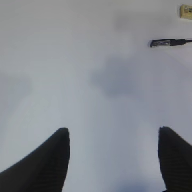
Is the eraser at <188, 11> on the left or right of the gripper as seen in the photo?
Right
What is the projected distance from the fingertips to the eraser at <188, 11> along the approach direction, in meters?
0.297 m
